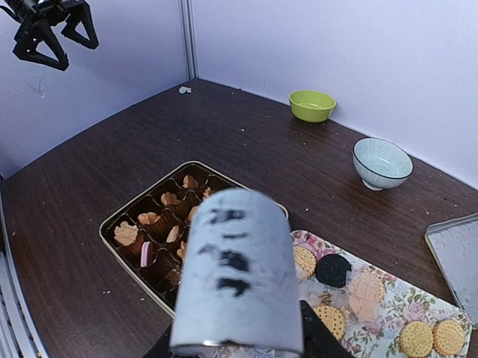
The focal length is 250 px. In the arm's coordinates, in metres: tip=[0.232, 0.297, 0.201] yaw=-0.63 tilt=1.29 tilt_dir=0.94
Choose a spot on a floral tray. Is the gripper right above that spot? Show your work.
Floral tray: at (407, 303)
Where the gripper would land: (246, 312)
Offset right in the image ≈ 0.200 m
Offset up in the image ≈ 0.050 m
Image right, in the arm's axes = (cos(yaw), sin(yaw)) = (cos(-0.63), sin(-0.63)) = (0.808, -0.589)
Image up, in the arm's axes = (-sin(yaw), cos(yaw)) = (0.589, 0.808)
Move = offset right * image right + offset up * image up = 0.200 * (0.808, -0.589) + 0.050 * (0.589, 0.808) = (0.191, -0.077) m
New position = tip + move = (0.232, 0.297) + (0.191, -0.077) = (0.423, 0.220) m
Length of the move = sqrt(0.191^2 + (-0.077)^2) = 0.206 m
Lined up (within 0.02 m)? 0.206 >= 0.02, so no
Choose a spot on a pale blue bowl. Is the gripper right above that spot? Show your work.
Pale blue bowl: at (382, 165)
Where the gripper would land: (246, 312)
Offset right in the image ≈ 0.253 m
Offset up in the image ≈ 0.300 m
Image right, in the arm's axes = (cos(yaw), sin(yaw)) = (cos(-0.63), sin(-0.63)) = (0.808, -0.589)
Image up, in the arm's axes = (-sin(yaw), cos(yaw)) = (0.589, 0.808)
Move = offset right * image right + offset up * image up = 0.253 * (0.808, -0.589) + 0.300 * (0.589, 0.808) = (0.381, 0.093) m
New position = tip + move = (0.232, 0.297) + (0.381, 0.093) = (0.613, 0.390) m
Length of the move = sqrt(0.381^2 + 0.093^2) = 0.392 m
Lined up (within 0.02 m)? 0.392 >= 0.02, so no
